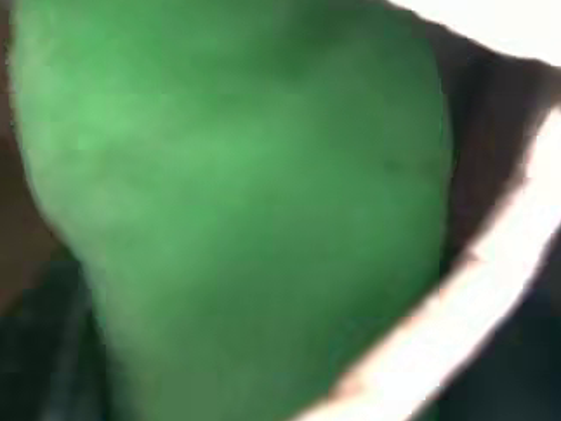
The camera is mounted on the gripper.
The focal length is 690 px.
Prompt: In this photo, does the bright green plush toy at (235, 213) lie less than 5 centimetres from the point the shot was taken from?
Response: No.

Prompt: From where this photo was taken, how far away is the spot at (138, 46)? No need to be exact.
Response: Its depth is about 7 centimetres.

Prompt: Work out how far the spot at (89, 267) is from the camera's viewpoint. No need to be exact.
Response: I'd estimate 7 centimetres.

